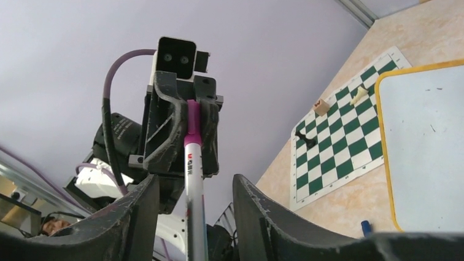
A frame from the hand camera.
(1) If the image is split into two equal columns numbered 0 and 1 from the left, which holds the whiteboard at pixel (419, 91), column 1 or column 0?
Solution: column 1
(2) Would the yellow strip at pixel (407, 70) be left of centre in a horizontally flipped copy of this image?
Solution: yes
